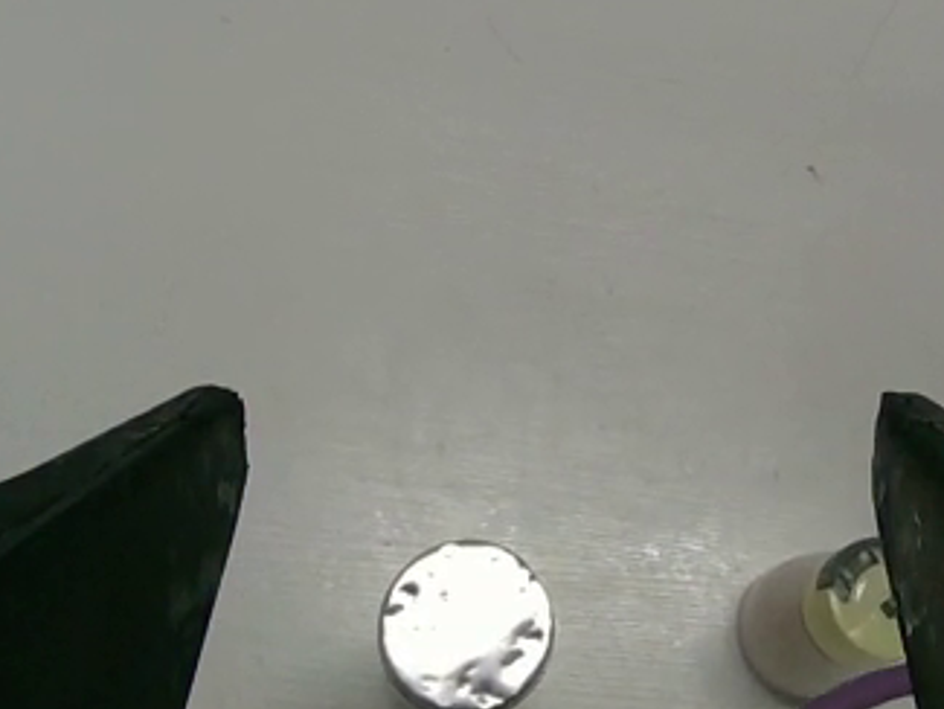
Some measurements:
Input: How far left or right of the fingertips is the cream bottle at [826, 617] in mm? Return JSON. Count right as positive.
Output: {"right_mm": 96}
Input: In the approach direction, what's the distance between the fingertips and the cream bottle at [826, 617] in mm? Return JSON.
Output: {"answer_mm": 102}
